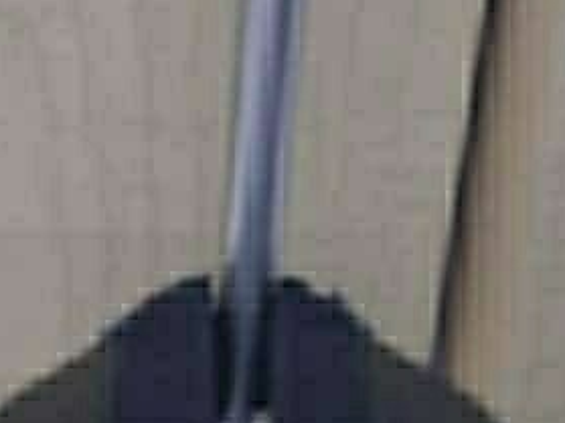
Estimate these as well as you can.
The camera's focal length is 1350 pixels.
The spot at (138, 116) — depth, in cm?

About 20 cm from the camera.

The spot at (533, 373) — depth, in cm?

About 23 cm from the camera.

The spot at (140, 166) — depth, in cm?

About 20 cm from the camera.

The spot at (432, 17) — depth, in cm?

About 20 cm from the camera.

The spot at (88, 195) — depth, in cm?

About 20 cm from the camera.

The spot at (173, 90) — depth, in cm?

About 20 cm from the camera.

